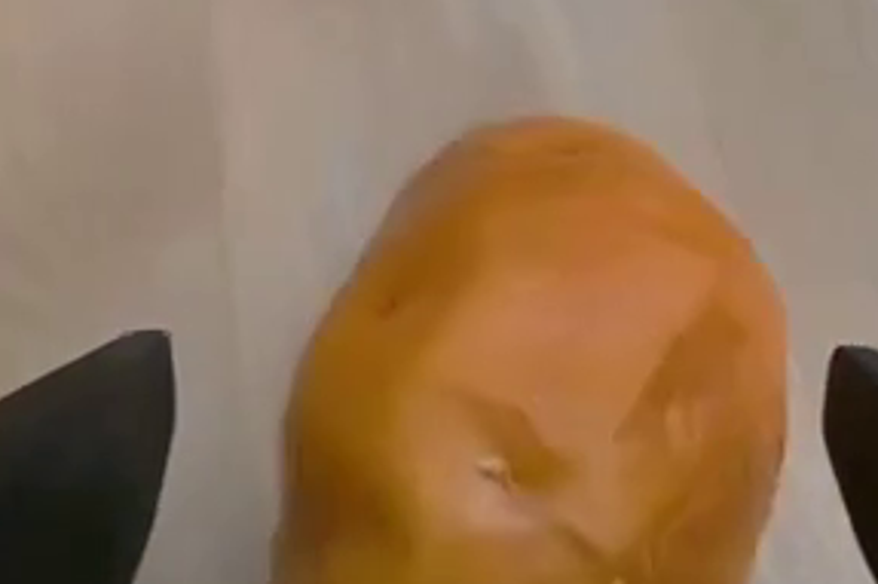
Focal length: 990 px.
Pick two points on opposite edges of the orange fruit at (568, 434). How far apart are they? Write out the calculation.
True size ≈ 6.1 cm
Opposite edges: (286, 434), (784, 434)
Size in pixels = 784 − 286 = 498 px
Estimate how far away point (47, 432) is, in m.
0.077
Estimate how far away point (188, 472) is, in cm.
15.7
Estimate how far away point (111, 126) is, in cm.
18.9
